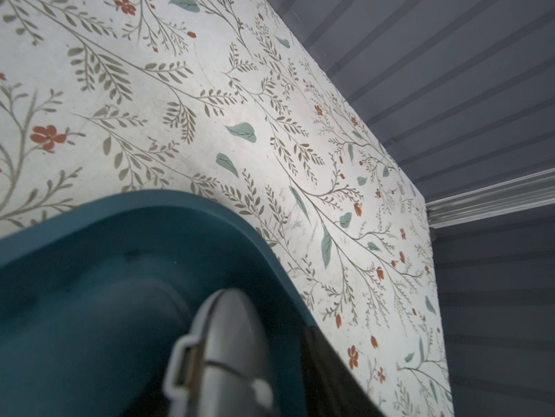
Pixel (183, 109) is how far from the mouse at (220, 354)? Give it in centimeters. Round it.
15 centimeters
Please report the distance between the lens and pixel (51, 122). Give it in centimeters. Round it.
About 11 centimeters from the camera.
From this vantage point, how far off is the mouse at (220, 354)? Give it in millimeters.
73 millimeters, roughly.
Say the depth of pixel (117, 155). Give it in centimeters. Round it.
It's 13 centimeters away.
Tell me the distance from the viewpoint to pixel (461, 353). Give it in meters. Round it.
I'd say 0.41 meters.
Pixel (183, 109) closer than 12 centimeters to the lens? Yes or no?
no
